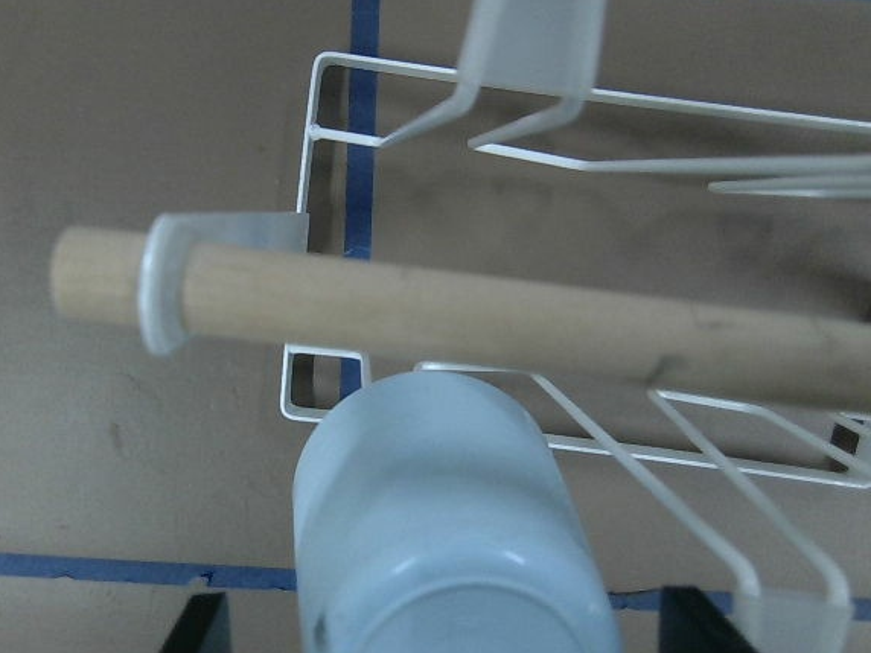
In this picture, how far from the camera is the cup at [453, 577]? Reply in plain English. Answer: Measured from the camera, the cup at [453, 577] is 119 mm away.
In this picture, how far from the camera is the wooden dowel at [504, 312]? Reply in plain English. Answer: Measured from the camera, the wooden dowel at [504, 312] is 95 mm away.
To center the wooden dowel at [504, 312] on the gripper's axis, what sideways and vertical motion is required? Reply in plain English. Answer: To center the wooden dowel at [504, 312] on the tool axis, the gripper moves 4 mm right and 69 mm up.
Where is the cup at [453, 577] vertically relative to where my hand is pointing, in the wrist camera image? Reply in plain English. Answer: In the tool frame, the up-or-down offset from the tool line to the cup at [453, 577] is 24 mm up.
